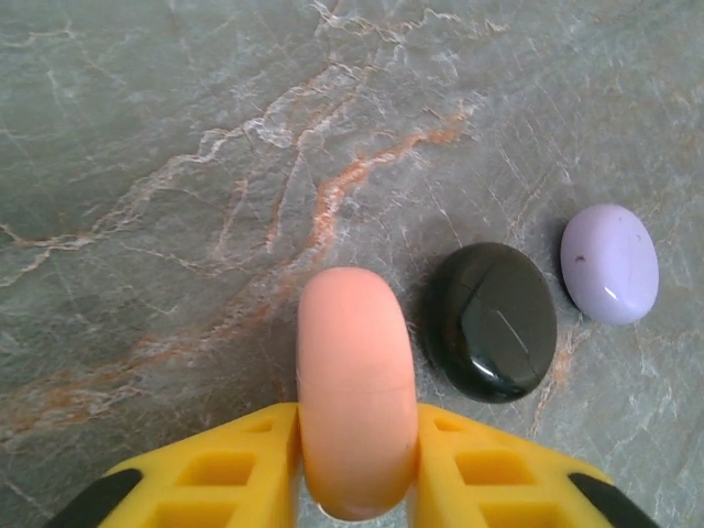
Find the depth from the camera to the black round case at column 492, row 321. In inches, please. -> 5 inches
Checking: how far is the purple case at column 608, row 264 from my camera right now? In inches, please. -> 6 inches
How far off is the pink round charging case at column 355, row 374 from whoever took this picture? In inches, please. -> 3 inches
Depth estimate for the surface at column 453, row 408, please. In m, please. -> 0.14 meters
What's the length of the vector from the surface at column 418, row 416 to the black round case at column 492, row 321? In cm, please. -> 5 centimeters
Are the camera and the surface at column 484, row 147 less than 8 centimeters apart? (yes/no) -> no
